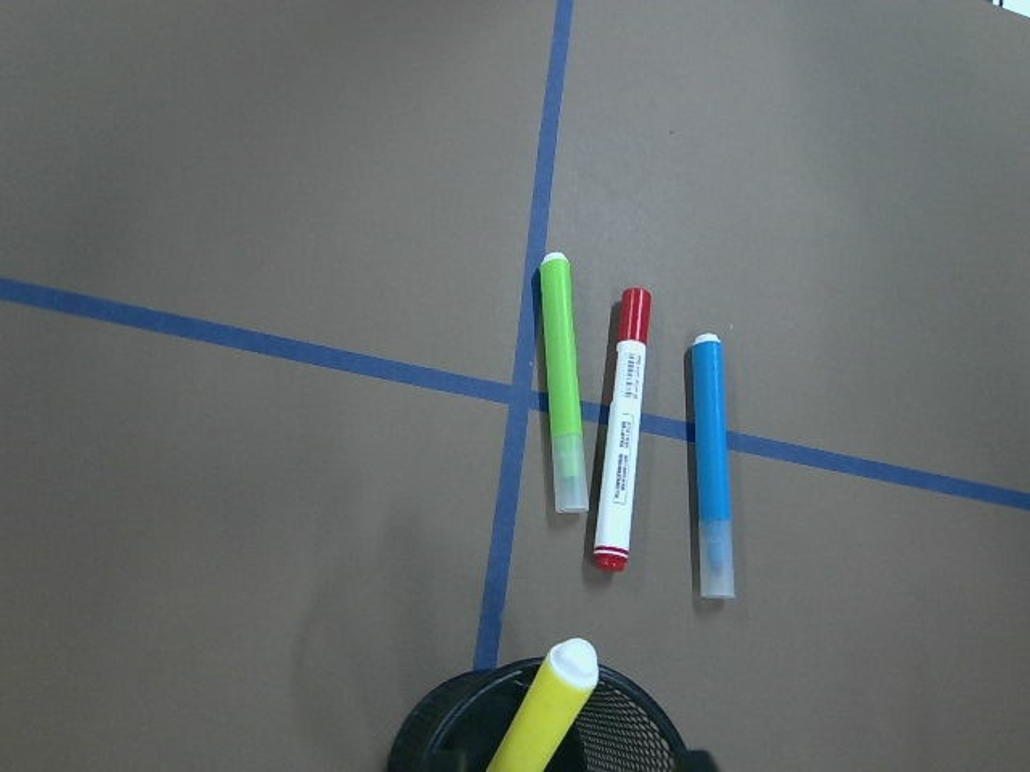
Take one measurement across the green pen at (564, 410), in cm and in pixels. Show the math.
Actual size ≈ 13.3 cm
Edge pixels: (552, 253), (573, 512)
Apparent size = √((573 - 552)² + (512 - 253)²) = 260 px
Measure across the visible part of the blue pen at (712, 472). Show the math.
Actual size ≈ 13.1 cm
Edge pixels: (707, 333), (717, 597)
Apparent size = √((717 - 707)² + (597 - 333)²) = 264 px
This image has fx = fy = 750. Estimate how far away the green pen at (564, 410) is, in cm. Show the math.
Depth = focal length · actual size / apparent size = 750 · 13.3 / 260 = 38.4 cm
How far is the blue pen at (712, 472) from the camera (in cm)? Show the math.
Depth = focal length · actual size / apparent size = 750 · 13.1 / 264 = 37.2 cm
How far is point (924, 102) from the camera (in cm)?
51.1
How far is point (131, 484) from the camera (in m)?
0.308
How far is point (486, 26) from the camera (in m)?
0.443
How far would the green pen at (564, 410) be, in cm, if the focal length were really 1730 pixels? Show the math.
Depth = focal length · actual size / apparent size = 1730 · 13.3 / 260 = 88.5 cm
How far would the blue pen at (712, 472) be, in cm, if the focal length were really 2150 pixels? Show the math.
Depth = focal length · actual size / apparent size = 2150 · 13.1 / 264 = 106.7 cm
